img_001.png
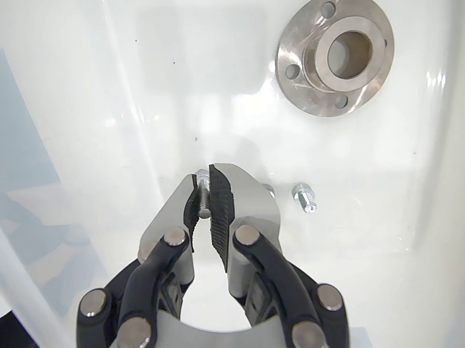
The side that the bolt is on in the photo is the right.
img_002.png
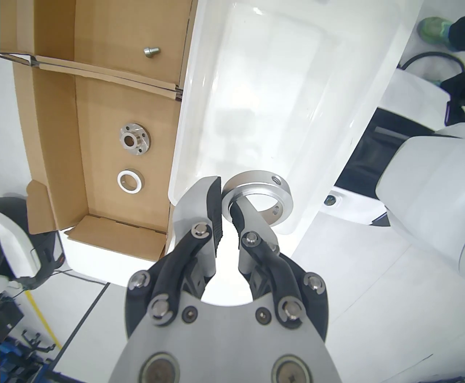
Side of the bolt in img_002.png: left.
